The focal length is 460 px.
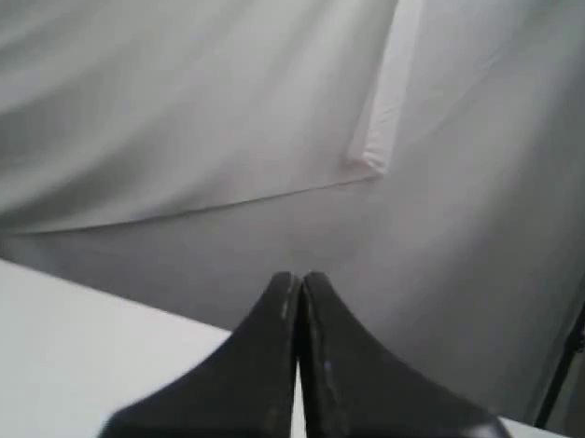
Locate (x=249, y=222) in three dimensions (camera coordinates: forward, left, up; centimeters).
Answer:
(112.2, 10.5, -0.8)

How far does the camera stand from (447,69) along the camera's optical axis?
980 millimetres

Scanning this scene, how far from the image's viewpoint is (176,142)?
1.096m

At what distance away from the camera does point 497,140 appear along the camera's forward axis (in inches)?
39.47

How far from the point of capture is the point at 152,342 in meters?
0.661

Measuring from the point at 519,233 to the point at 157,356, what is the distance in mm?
821

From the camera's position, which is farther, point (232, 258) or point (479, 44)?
point (232, 258)

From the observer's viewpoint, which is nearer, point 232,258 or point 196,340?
point 196,340

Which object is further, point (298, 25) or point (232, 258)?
point (232, 258)

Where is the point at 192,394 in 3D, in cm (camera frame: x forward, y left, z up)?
(6.4, 1.4, -2.4)

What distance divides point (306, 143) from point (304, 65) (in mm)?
174

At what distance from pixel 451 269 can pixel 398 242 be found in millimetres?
136

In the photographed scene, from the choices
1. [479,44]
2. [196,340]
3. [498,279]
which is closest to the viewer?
[196,340]

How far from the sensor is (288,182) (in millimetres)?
1084

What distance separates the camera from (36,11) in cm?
105.8

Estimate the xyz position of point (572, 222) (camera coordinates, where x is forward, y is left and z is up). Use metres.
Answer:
(1.026, -0.618, -0.007)

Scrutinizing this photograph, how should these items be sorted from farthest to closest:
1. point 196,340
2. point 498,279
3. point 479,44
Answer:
1. point 498,279
2. point 479,44
3. point 196,340

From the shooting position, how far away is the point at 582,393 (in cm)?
106.5

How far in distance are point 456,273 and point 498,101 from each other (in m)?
0.398

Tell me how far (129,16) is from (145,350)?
770 millimetres

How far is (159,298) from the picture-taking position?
47.35 inches

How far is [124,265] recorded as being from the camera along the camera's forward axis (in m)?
1.194

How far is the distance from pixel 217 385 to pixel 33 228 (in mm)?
1315
